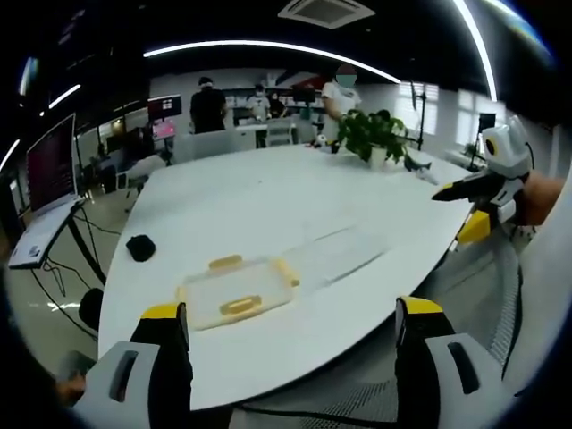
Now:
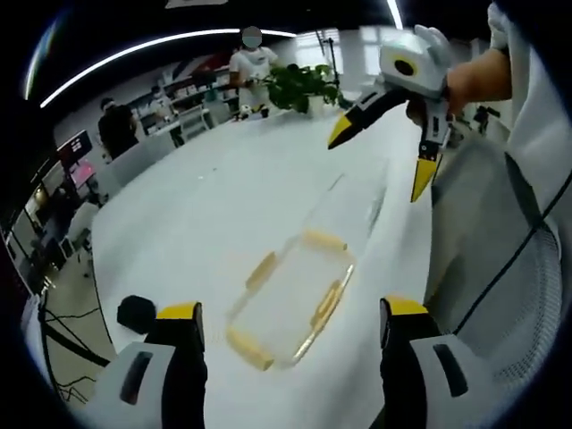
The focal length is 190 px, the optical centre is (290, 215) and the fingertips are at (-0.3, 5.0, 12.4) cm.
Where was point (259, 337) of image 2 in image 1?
[192, 300]
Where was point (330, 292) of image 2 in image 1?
[246, 300]
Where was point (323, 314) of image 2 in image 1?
[235, 312]
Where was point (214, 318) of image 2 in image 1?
[180, 275]
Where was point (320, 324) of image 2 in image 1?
[228, 317]
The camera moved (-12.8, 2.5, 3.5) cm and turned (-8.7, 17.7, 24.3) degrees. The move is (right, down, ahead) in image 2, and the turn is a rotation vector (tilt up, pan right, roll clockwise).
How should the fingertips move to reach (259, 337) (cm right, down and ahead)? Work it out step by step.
Same point in image 1: (192, 300)
Lens distortion: too large to triangulate
Depth by eye ≈ 19.3 cm
Right of the camera ≈ -3.8 cm
Down from the camera ≈ 14.7 cm
Offset = (right, down, depth) - fingertips = (-3.8, 14.7, 19.3) - (-0.3, 5.0, 12.4) = (-3.5, 9.7, 6.9) cm
Between the fingers? no
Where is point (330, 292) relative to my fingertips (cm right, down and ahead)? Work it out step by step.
Same point in image 1: (246, 300)
Lens distortion: small
Corrected for the turn = (246, 300) rotated by (8.7, -17.7, -24.3) degrees = (221, 297)
Shift in x = 221 - 330 = -109 px
Pixels from centre = 221 - 290 = -69 px
Depth = (focal length × move right - pixels from centre × move ahead) / shift = (190 × (-12.8) - (-69) × 3.5) / (-109) = (-2432 - (-241.5)) / (-109) = -2190.5 / (-109) = 20.1 cm
Right of the camera ≈ 4.5 cm
Down from the camera ≈ 8.8 cm
Offset = (right, down, depth) - fingertips = (4.5, 8.8, 20.1) - (-0.3, 5.0, 12.4) = (4.8, 3.8, 7.7) cm
Between the fingers? no
